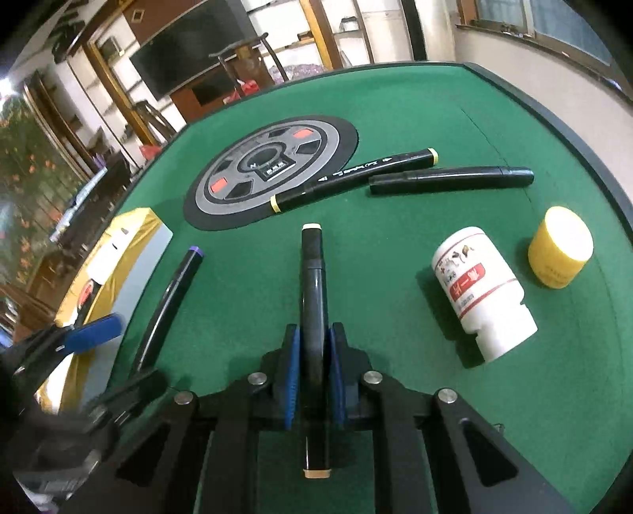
How far is the slim black marker at <313, 301> from where the picture was taken (inches)? -> 5.0
How far is pixel <292, 412> from where the picture was taken (inches)? -> 2.7
How far is pixel <395, 320> from where the picture was taken (inches)? -> 4.9
How far is pixel <329, 68> from where the picture was taken (inches)? -> 60.6
How far is pixel <450, 392> from where the picture was taken (inches)? -> 2.5
How far is pixel <224, 219> from where the picture was taken (inches)? -> 8.8
quick q: pixel <360, 216> farther from cam than pixel <323, 347>? -> Yep
Based on this photo, what's the distance between the slim black marker at <313, 301> and pixel <224, 219> (inches)? -> 5.7
